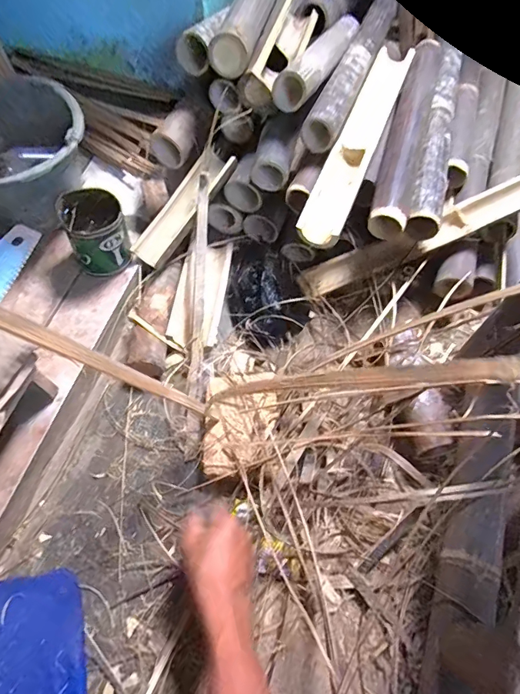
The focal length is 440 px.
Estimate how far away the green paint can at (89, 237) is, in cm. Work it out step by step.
Edges: (82, 188), (110, 275)
Real size ~ 15.9 cm
Size in the image = sqrt((110 - 82)**2 + (275 - 188)**2) = 91 px
Depth = focal length * real size / size in the image = 440 * 15.9 / 91 = 76.9 cm
